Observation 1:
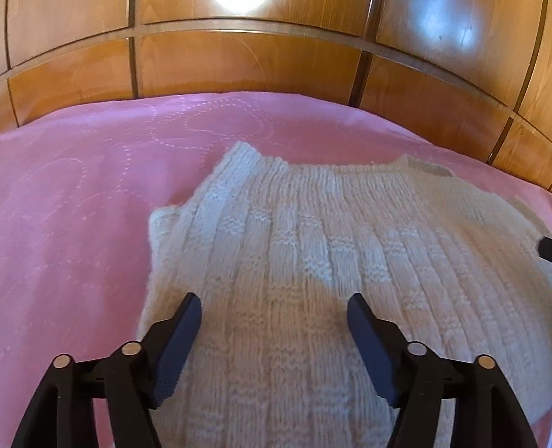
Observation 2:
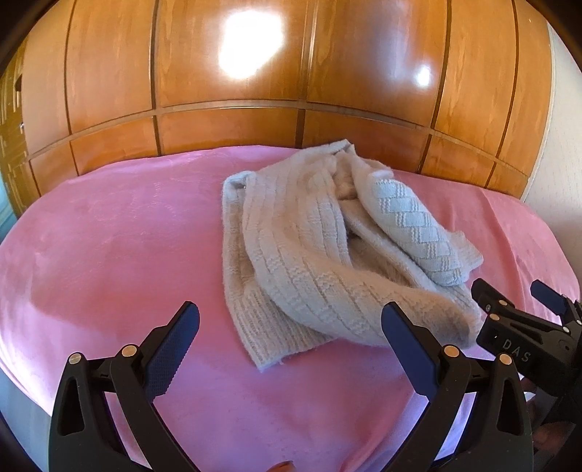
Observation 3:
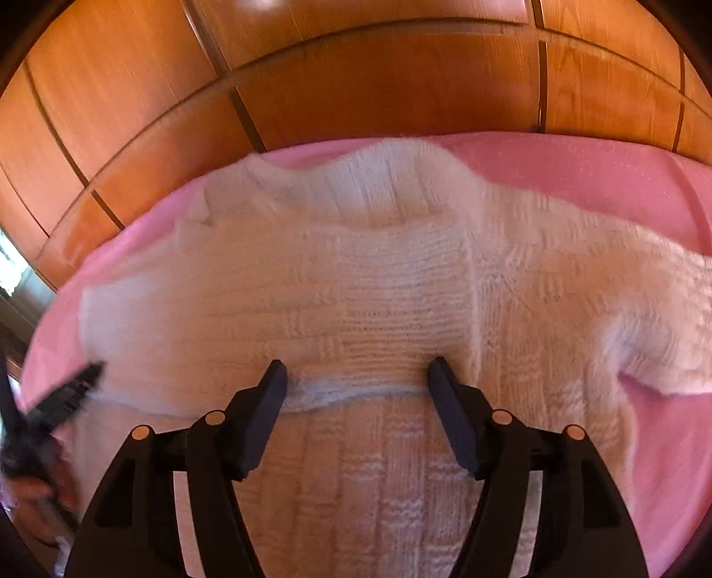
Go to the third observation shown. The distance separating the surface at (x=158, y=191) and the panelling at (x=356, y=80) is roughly 35.1 cm.
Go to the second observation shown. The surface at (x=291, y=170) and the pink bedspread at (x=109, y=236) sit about 36.0 cm from each other.
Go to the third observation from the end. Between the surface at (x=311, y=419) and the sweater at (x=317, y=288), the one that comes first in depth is the surface at (x=311, y=419).
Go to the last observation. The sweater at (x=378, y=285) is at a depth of 13.5 cm.
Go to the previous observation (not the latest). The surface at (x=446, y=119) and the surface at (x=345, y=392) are 78.3 cm apart.
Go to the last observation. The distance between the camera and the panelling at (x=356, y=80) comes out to 23.4 cm.
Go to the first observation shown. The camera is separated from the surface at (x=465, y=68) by 31.6 cm.
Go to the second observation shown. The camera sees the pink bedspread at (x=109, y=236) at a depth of 28.1 cm.
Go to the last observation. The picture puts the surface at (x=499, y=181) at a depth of 17.4 cm.
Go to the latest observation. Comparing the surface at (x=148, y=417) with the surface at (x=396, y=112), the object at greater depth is the surface at (x=396, y=112).
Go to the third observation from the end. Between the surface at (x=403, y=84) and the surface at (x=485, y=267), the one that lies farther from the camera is the surface at (x=403, y=84).
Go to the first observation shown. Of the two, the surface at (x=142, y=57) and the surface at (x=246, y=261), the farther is the surface at (x=142, y=57).
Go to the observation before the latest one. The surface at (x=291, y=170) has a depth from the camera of 43.0 cm.
